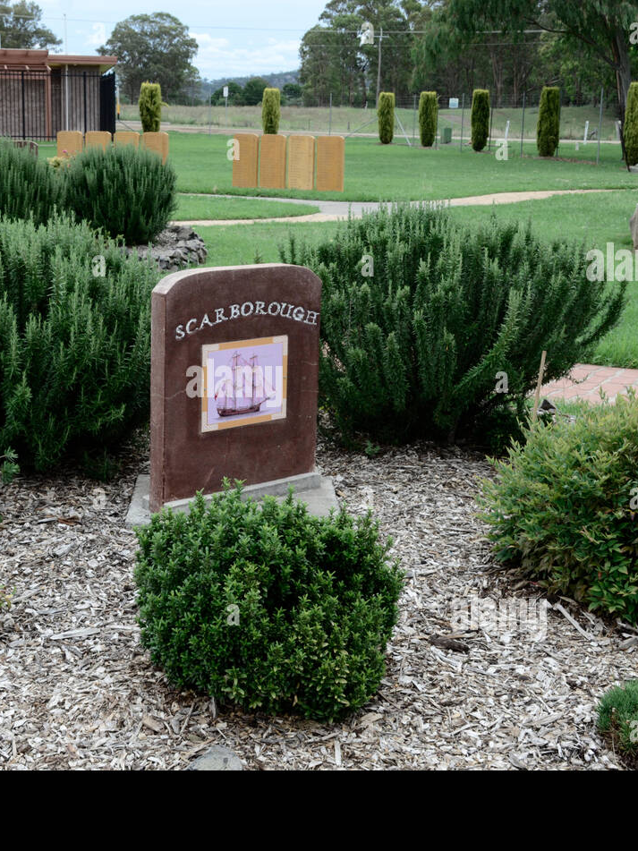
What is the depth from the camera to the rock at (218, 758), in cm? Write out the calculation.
Edge pixels: (187, 765), (243, 765)
Real size across the line of sight ~ 16.9 cm
Size in pixels = 243 - 187 = 56 px
Focal length ~ 1010 px
Depth = focal length * real size / size in pixels = 1010 * 16.9 / 56 = 304.8 cm
